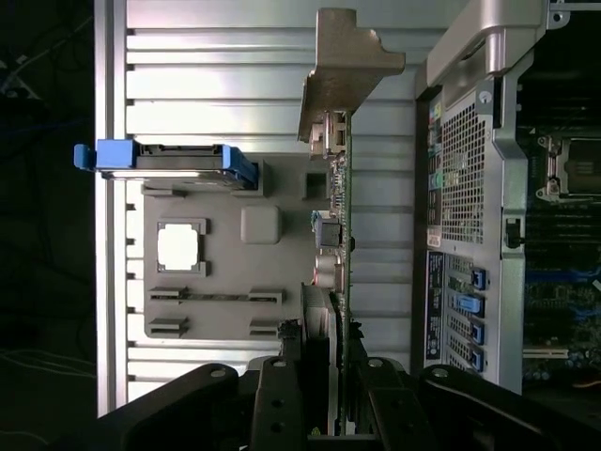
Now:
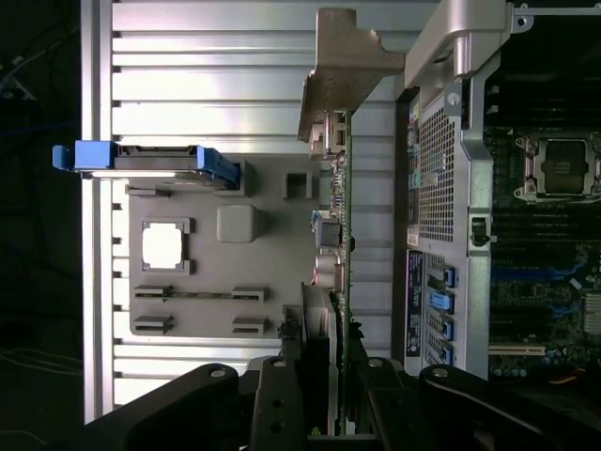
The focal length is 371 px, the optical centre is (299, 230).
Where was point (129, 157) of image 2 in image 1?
[151, 156]
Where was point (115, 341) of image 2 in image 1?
[128, 344]
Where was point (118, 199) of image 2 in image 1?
[132, 199]
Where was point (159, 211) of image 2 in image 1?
[174, 212]
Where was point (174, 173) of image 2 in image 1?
[197, 173]
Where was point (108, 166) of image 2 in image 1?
[130, 166]
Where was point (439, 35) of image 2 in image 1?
[472, 31]
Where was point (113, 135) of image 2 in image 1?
[127, 134]
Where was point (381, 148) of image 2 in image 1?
[399, 148]
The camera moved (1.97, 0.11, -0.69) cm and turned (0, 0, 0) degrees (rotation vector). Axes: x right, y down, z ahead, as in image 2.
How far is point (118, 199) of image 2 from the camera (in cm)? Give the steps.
Same point in image 1: (132, 199)
Lens distortion: small
Without the rotation = (132, 199) rotated by (0, 0, 0) degrees = (132, 199)
Disparity in x = 132 - 118 = 14 px
Pixels from centre = 132 - 299 = -167 px
Depth = (focal length * move right - pixels from centre * move ahead) / disparity = (371 * 1.97 - (-167) * (-0.69)) / 14 = (730.87 - 115.23) / 14 = 615.64 / 14 = 44.0 cm
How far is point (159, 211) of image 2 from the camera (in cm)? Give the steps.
Same point in image 1: (174, 212)
Lens distortion: small
Without the rotation = (174, 212) rotated by (0, 0, 0) degrees = (174, 212)
Disparity in x = 174 - 159 = 15 px
Pixels from centre = 174 - 299 = -125 px
Depth = (focal length * move right - pixels from centre * move ahead) / disparity = (371 * 1.97 - (-125) * (-0.69)) / 15 = (730.87 - 86.25) / 15 = 644.62 / 15 = 43.0 cm
